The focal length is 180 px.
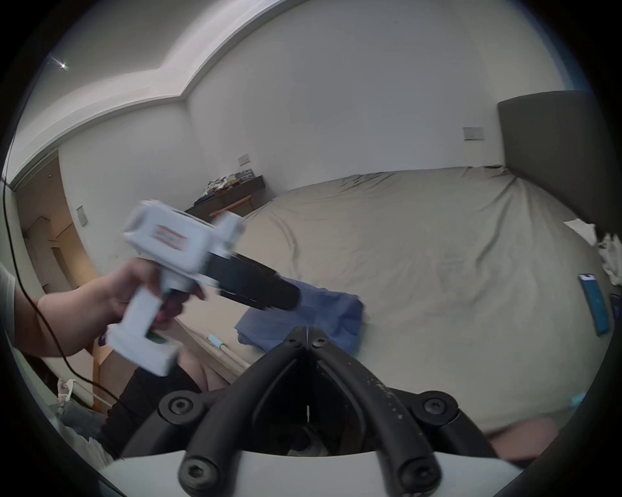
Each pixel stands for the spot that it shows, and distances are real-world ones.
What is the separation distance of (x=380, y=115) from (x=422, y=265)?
128.7 centimetres

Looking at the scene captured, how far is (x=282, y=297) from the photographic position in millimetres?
205

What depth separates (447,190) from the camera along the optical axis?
66.8 cm

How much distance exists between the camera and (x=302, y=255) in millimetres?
552

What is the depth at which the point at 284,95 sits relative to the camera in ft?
4.128

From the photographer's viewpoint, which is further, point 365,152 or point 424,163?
point 365,152

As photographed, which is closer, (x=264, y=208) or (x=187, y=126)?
(x=264, y=208)

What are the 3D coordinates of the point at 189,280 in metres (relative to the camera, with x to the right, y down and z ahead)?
(-0.138, 0.035, 0.176)

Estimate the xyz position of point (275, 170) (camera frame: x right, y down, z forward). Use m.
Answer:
(-0.363, -0.809, 1.759)

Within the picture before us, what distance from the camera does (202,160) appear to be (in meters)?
2.113

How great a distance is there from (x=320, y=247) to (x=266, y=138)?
157.1 cm

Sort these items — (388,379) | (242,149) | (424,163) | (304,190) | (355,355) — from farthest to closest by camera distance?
1. (242,149)
2. (304,190)
3. (424,163)
4. (355,355)
5. (388,379)

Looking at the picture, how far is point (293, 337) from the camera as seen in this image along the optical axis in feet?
0.300

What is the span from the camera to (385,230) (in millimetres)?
534

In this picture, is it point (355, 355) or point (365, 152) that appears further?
point (365, 152)

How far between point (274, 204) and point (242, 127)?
1.108m

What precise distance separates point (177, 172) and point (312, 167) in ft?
5.844

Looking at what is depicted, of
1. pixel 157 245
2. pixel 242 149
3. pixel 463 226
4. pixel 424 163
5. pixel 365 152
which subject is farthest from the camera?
pixel 242 149

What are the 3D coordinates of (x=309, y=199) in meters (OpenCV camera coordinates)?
(-0.009, -0.327, 1.175)

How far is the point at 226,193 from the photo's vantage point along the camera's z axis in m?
1.549

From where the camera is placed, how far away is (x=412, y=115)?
965mm

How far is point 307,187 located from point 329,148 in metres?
0.406

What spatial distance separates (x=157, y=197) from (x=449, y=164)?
2.939 m
